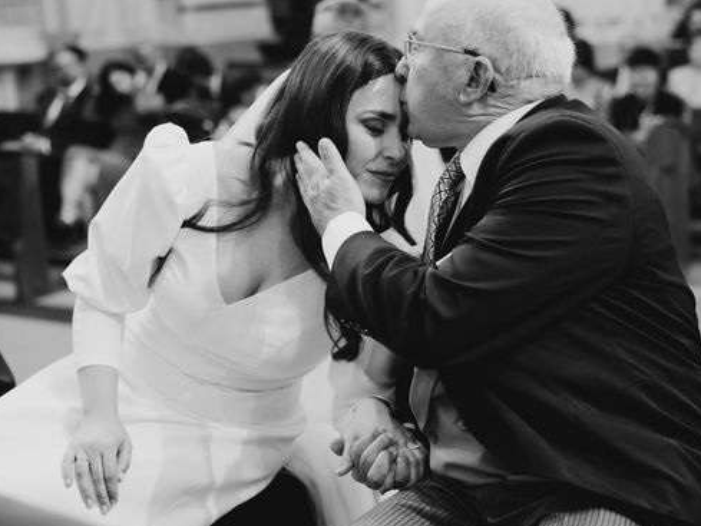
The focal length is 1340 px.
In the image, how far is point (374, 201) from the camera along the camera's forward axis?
3.06 meters

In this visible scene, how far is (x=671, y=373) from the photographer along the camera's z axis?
8.37 feet

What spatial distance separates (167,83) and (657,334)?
862 centimetres

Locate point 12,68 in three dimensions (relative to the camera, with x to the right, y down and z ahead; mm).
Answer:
(-3681, -2122, 14675)

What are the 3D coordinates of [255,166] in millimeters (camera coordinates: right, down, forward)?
(-218, -221, 3098)

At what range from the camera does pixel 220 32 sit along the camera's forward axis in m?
17.1

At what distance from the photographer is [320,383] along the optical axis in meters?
3.77

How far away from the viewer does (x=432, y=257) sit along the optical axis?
2.85 metres

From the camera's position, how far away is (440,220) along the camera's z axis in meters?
2.86

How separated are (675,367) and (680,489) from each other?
23cm

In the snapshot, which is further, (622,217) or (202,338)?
(202,338)

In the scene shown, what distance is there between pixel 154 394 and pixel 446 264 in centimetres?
102

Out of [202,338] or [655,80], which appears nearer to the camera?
[202,338]

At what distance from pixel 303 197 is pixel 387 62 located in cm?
38

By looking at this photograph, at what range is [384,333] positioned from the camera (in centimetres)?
259

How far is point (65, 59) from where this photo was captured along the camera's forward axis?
38.0ft

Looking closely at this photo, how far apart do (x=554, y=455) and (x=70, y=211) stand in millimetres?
8233

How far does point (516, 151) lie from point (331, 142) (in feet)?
1.62

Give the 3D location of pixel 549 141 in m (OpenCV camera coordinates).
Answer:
(0.38, -0.23, 2.53)

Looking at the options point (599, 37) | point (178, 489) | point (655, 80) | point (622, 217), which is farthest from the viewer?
point (599, 37)

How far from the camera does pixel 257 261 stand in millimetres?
3139

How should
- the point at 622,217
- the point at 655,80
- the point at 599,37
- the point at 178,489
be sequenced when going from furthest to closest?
the point at 599,37, the point at 655,80, the point at 178,489, the point at 622,217

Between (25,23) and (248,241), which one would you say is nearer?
(248,241)
